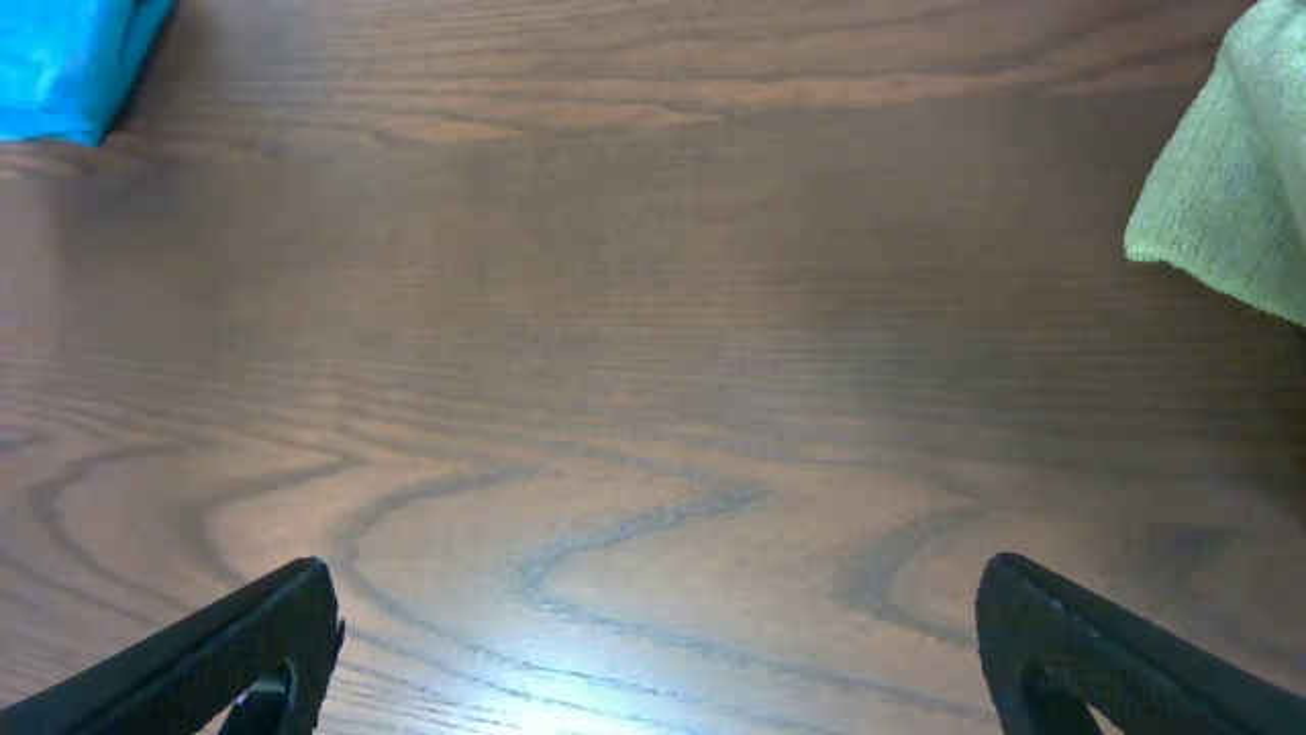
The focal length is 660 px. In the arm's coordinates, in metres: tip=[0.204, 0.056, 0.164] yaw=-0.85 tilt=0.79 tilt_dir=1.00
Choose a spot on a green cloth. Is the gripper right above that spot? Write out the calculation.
Green cloth: at (1217, 221)
Where the gripper would land: (772, 596)
Error right in the picture ~ 0.169 m
Error up in the picture ~ 0.129 m
Picture right, in the arm's axes = (cos(yaw), sin(yaw)) = (cos(-0.85), sin(-0.85)) = (0.660, -0.751)
Picture up, in the arm's axes = (-sin(yaw), cos(yaw)) = (0.751, 0.660)
Move = error right * picture right + error up * picture up = 0.169 * (0.660, -0.751) + 0.129 * (0.751, 0.660) = (0.208, -0.042) m
Goal = tip + move = (0.204, 0.056) + (0.208, -0.042) = (0.412, 0.014) m
Distance to move = sqrt(0.208**2 + (-0.042)**2) = 0.212 m
Lined up (within 0.02 m)? 0.212 >= 0.02, so no
